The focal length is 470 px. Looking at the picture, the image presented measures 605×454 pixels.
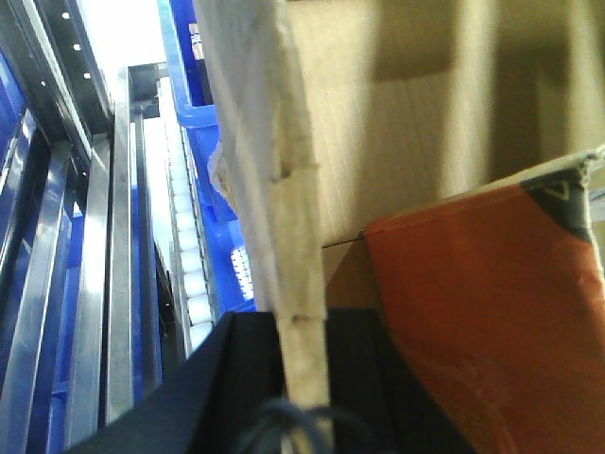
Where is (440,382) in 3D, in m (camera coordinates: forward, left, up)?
(0.227, -0.072, -0.085)

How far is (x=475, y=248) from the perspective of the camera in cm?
17.4

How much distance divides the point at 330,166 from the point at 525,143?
13.2cm

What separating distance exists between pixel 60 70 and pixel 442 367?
2.209 feet

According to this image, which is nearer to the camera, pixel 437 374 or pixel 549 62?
pixel 437 374

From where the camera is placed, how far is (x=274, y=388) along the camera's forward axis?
0.277ft

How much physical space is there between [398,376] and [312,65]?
23.0 cm

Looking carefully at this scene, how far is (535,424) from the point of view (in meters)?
0.171

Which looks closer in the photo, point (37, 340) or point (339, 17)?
point (339, 17)

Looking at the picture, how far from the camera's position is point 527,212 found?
140mm

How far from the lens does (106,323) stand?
0.474 metres

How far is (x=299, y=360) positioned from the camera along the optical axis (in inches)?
3.14

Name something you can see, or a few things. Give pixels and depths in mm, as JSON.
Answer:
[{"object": "orange-red carton", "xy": [501, 302], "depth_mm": 169}, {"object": "brown cardboard box", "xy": [416, 122], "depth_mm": 289}]

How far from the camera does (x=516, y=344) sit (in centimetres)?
16.7

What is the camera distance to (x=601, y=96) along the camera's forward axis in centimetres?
29.9

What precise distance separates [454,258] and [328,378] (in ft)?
0.415

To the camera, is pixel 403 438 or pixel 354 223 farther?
pixel 354 223

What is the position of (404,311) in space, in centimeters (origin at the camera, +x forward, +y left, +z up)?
(24.8, -5.9, -5.6)
